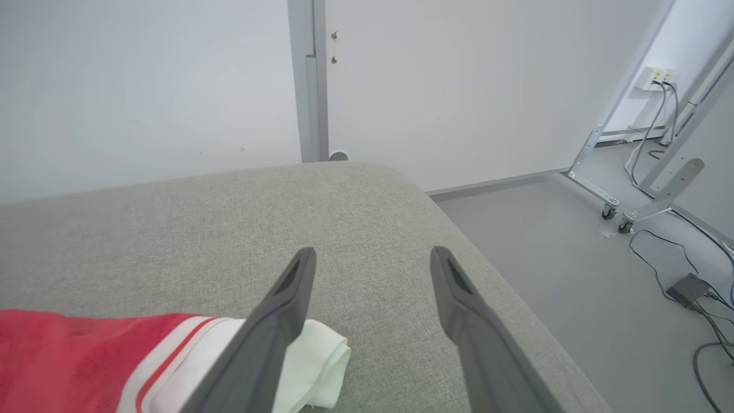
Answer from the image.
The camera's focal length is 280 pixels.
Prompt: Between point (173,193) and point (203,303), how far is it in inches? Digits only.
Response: 6.2

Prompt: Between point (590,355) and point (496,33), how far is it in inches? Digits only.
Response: 29.9

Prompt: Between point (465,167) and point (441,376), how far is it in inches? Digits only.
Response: 29.1

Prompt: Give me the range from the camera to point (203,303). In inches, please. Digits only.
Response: 8.1

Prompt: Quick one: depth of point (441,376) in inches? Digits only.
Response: 7.5

